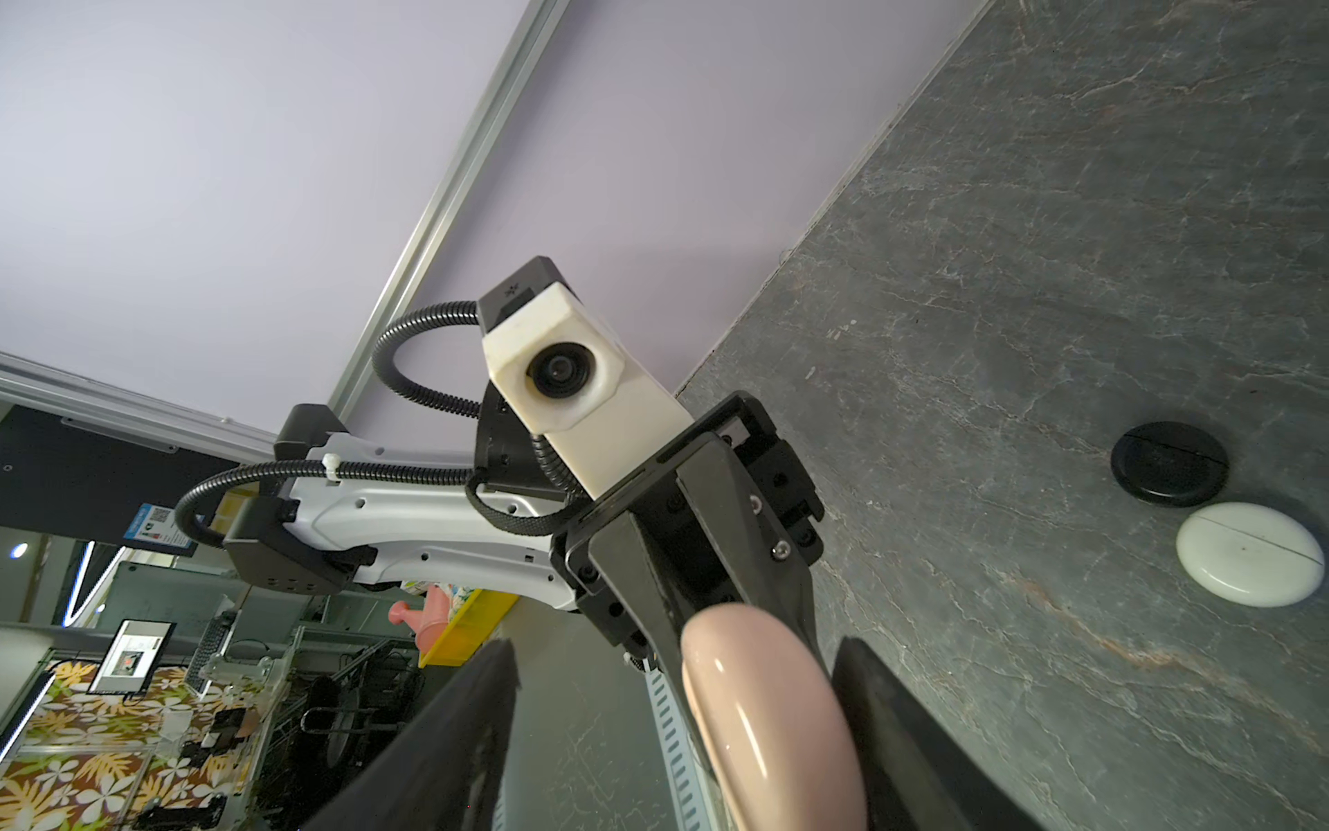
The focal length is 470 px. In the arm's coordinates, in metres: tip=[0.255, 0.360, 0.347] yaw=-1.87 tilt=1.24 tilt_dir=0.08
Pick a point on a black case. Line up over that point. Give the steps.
Black case: at (1170, 463)
Spot straight below the gripper: (689, 668)
Error right in the picture ≈ 0.101 m
Error up in the picture ≈ 0.114 m
Picture right, in the arm's axes = (cos(yaw), sin(yaw)) = (cos(-1.87), sin(-1.87)) = (-0.295, -0.956)
Picture up, in the arm's axes = (-sin(yaw), cos(yaw)) = (0.956, -0.295)
Move = error right × picture right + error up × picture up = 0.101 × (-0.295, -0.956) + 0.114 × (0.956, -0.295) = (0.079, -0.130) m
Target = tip + move = (0.255, 0.360) + (0.079, -0.130) = (0.334, 0.230) m
Distance to move = √(0.079² + (-0.130)²) = 0.152 m
Lined up before the move (within 0.02 m)? 0.152 ≥ 0.02, so no
